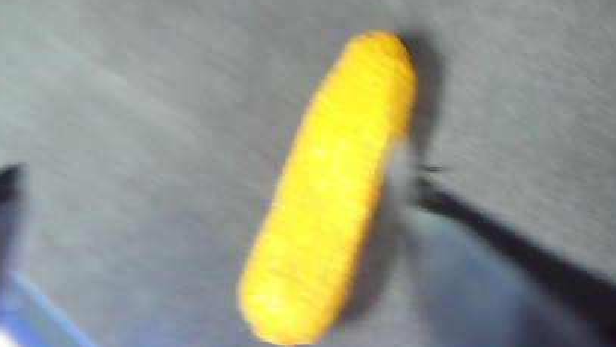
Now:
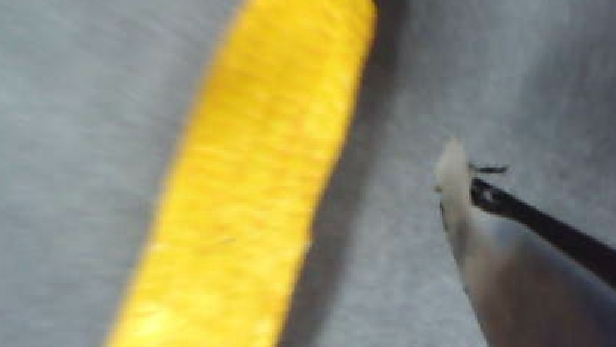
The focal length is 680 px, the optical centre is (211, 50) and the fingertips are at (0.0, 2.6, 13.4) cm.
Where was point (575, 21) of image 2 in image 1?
[547, 86]
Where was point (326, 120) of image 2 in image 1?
[377, 132]
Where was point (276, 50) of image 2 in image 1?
[348, 91]
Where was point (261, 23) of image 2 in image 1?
[340, 77]
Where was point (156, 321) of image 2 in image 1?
[273, 246]
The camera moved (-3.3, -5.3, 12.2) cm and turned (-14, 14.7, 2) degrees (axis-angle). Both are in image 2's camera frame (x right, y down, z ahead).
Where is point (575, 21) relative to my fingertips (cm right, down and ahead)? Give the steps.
Same point in image 1: (547, 86)
Lens distortion: small
With the camera's turn undone = (547, 86) rotated by (14, -14.7, -2) degrees = (352, -87)
Disparity in x = 352 - 575 = -223 px
Pixels from centre = 352 - 211 = 141 px
Depth = (focal length * move right - pixels from centre * move ahead) / disparity = (680 * (-3.3) - 141 * 12.2) / (-223) = (-2244 - 1720.2) / (-223) = -3964.2 / (-223) = 17.8 cm
Right of the camera = (x - centre x) * depth / focal length = (575 - 211) * 17.8 / 680 = 9.5 cm
Down from the camera = (y - centre y) * depth / focal length = (21 - 50) * 17.8 / 680 = -0.8 cm
Offset = (right, down, depth) - fingertips = (9.5, -0.8, 17.8) - (0.0, 2.6, 13.4) = (9.5, -3.4, 4.4) cm
Between the fingers? no
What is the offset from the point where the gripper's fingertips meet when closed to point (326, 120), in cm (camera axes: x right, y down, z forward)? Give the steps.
Same point in image 1: (377, 132)
Lens distortion: small
With the camera's turn undone = (377, 132) rotated by (14, -14.7, -2) degrees = (198, -39)
Disparity in y = -39 - 120 = -159 px
Pixels from centre = -39 - 50 = -89 px
Depth = (focal length * move down - pixels from centre * move ahead) / disparity = (680 * (-5.3) - (-89) * 12.2) / (-159) = (-3604 - (-1085.8)) / (-159) = -2518.2 / (-159) = 15.8 cm
Right of the camera = (x - centre x) * depth / focal length = (326 - 211) * 15.8 / 680 = 2.7 cm
Down from the camera = (y - centre y) * depth / focal length = (120 - 50) * 15.8 / 680 = 1.6 cm
Offset = (right, down, depth) - fingertips = (2.7, 1.6, 15.8) - (0.0, 2.6, 13.4) = (2.7, -1.0, 2.4) cm
Between the fingers? no
